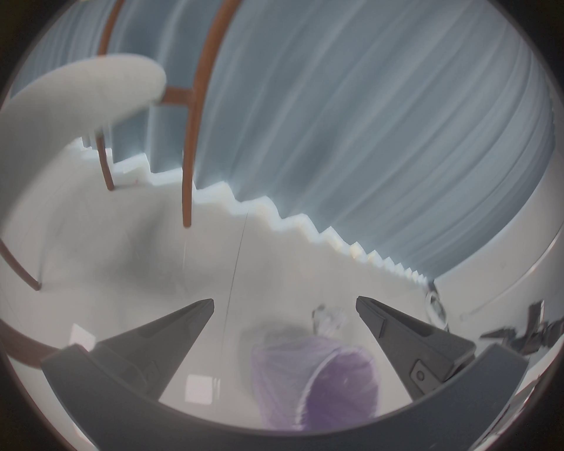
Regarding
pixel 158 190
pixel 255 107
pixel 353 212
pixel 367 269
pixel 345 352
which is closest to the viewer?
pixel 345 352

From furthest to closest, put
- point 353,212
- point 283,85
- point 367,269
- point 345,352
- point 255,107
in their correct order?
point 367,269 > point 353,212 > point 255,107 > point 283,85 > point 345,352

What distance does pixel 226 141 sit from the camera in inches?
17.92

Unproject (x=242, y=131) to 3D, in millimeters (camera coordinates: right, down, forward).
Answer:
(-134, -326, 465)

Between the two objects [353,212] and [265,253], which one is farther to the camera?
[353,212]

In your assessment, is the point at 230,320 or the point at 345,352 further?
the point at 230,320

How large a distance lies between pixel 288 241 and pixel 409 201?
0.590 meters

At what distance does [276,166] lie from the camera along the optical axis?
549 mm

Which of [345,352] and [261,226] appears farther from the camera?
[261,226]

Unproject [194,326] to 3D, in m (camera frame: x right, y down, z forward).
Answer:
(-0.048, 0.056, 0.068)

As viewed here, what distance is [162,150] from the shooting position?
428mm

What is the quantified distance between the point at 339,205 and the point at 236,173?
45.2 cm

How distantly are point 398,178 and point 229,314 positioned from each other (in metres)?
0.828

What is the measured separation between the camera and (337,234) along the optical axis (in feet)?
2.791

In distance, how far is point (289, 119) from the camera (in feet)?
1.251

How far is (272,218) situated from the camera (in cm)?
70.4

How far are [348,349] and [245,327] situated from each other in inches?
11.12

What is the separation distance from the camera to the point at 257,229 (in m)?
0.620

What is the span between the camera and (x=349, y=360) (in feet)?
0.794

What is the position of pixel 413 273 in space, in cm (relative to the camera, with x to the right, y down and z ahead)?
(125.2, 45.2, 113.9)

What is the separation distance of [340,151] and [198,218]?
20.92 inches

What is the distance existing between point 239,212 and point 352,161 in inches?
19.86

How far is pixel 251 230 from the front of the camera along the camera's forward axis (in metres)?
0.603
